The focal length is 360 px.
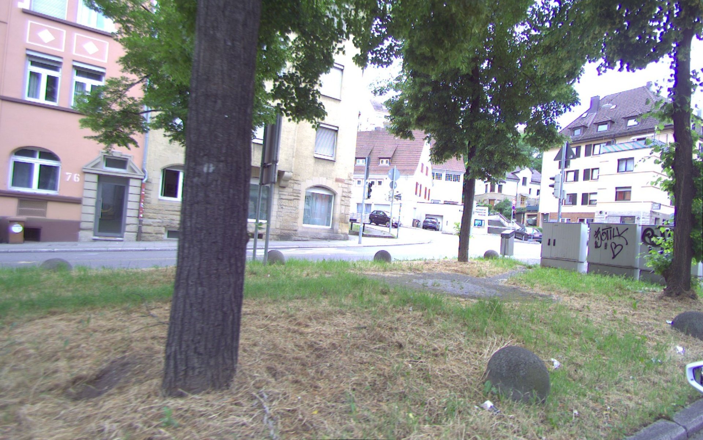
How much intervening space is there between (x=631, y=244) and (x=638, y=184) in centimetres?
3712

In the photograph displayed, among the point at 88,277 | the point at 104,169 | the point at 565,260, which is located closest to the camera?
the point at 88,277

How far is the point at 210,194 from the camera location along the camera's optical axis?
238 centimetres

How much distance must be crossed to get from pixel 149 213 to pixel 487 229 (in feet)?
127

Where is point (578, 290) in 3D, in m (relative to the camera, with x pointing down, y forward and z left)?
(1.23, 6.74, -4.19)

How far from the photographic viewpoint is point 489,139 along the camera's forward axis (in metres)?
8.65

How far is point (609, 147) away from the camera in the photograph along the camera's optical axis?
40.8 m

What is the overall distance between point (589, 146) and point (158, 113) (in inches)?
2077

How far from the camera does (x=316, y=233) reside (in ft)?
62.9

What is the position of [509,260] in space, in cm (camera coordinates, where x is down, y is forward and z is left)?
(108, 1078, -465)

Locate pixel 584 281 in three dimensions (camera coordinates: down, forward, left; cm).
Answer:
(113, 728, -465)

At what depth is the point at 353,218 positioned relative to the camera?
2622 centimetres

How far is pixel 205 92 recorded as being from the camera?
238 centimetres

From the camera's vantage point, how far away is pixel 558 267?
898cm

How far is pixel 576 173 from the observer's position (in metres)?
46.8

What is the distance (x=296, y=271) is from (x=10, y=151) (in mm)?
13684

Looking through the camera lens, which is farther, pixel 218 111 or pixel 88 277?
pixel 88 277

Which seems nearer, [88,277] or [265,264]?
[88,277]

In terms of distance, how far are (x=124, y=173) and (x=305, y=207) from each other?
8372 millimetres

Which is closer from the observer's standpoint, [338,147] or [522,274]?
[522,274]

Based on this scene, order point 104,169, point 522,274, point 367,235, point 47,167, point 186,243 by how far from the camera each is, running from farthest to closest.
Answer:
point 367,235 > point 47,167 > point 104,169 > point 522,274 > point 186,243

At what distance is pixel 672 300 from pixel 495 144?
13.6 ft

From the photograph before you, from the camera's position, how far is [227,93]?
2.46 meters
